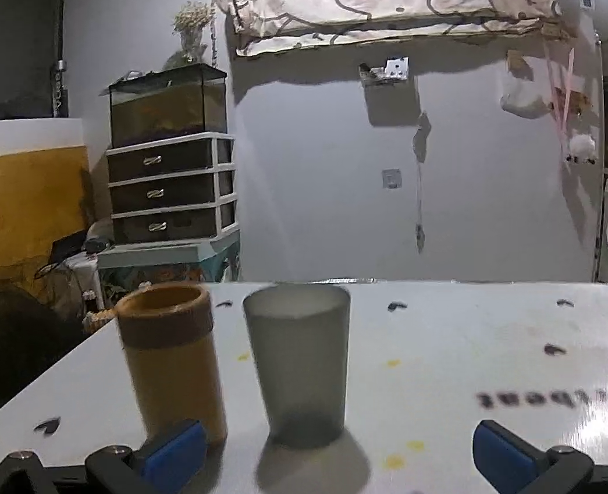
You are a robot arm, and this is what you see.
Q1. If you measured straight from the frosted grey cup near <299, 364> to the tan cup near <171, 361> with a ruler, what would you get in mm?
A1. 87 millimetres.

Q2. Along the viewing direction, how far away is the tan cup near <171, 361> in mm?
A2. 278 millimetres.

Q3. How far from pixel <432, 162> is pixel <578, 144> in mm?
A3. 448 millimetres.

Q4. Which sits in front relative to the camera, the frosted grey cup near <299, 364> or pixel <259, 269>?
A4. The frosted grey cup near <299, 364>.

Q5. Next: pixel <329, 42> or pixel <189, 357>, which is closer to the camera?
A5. Pixel <189, 357>.

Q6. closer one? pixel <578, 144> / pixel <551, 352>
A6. Pixel <551, 352>.

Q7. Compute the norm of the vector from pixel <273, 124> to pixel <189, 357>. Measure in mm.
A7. 1071 millimetres.

